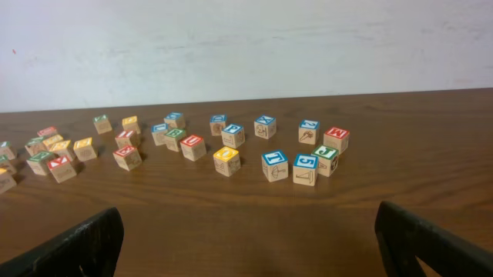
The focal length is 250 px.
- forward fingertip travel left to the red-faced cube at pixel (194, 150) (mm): 296
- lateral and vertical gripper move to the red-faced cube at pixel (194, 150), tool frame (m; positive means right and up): [-0.084, -0.121]
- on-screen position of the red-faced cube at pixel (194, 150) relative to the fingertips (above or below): above
